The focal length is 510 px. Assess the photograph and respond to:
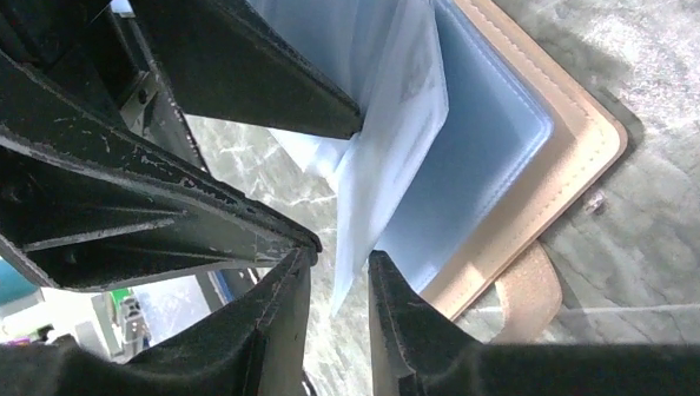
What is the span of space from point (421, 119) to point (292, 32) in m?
0.079

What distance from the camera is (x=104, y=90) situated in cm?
16.8

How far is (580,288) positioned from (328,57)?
112mm

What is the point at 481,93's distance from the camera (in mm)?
133

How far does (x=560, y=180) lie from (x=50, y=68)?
0.143m

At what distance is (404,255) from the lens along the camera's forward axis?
7.05 inches

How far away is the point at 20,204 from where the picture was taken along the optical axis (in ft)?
0.461

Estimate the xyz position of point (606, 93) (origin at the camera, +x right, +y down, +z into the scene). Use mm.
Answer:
(57, -23, 113)

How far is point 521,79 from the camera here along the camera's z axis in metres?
0.126

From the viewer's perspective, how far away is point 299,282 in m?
0.122

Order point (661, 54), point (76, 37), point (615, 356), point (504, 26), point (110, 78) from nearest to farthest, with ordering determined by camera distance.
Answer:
point (615, 356), point (661, 54), point (504, 26), point (76, 37), point (110, 78)

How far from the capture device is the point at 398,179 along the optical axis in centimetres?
14.7

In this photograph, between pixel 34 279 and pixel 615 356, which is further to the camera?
pixel 34 279

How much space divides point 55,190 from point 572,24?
14.1 centimetres

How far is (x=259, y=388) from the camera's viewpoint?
0.075 m

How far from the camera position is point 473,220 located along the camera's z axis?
0.485 ft

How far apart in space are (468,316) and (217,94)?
0.117m

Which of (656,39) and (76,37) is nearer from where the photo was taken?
(656,39)

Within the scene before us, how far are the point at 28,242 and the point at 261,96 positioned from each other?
85 mm

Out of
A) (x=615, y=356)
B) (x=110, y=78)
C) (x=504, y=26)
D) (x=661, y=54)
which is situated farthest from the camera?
(x=110, y=78)

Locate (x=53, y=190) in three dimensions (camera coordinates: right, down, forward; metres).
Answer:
(-0.083, -0.002, 0.144)

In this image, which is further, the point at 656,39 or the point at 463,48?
the point at 463,48

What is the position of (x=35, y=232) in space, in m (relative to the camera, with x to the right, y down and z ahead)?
(-0.088, 0.010, 0.144)
